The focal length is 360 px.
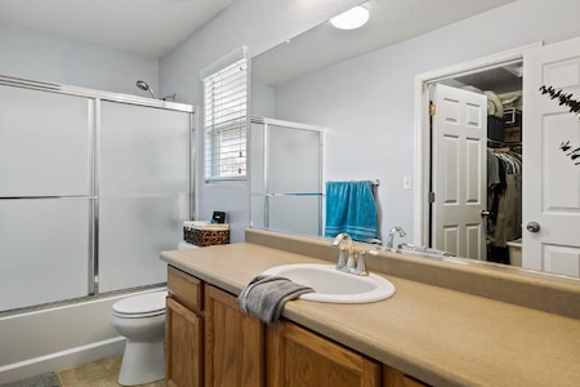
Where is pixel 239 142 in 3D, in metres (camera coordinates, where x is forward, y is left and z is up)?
(2.33, 0.33, 0.33)

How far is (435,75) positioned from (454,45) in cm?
11

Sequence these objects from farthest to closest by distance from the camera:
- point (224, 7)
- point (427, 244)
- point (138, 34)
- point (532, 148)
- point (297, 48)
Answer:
point (138, 34), point (224, 7), point (297, 48), point (427, 244), point (532, 148)

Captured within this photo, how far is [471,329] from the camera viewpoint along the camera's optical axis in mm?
871

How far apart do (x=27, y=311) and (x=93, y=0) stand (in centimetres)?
201

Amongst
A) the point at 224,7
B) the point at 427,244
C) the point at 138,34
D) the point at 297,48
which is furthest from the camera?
the point at 138,34

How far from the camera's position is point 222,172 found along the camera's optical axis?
2555 millimetres

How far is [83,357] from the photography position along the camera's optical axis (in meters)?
2.29

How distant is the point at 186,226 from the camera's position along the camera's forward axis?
2.61 metres

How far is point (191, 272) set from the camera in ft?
5.09

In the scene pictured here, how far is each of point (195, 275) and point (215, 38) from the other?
70.4 inches

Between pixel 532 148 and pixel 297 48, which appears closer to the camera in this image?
pixel 532 148

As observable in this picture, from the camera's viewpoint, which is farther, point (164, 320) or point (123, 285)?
point (123, 285)

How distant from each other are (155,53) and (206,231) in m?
1.90

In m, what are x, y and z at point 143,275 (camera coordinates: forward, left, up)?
(2.69, 1.09, -0.61)

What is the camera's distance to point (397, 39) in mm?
1386

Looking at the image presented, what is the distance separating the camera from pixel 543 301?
1.00 metres

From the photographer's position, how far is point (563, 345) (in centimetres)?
79

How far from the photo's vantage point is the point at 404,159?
137cm

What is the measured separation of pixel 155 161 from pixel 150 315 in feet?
3.91

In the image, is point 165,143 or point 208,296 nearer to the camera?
point 208,296

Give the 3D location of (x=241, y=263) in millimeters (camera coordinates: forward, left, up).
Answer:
(1573, 211, -304)

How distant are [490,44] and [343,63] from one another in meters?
0.63
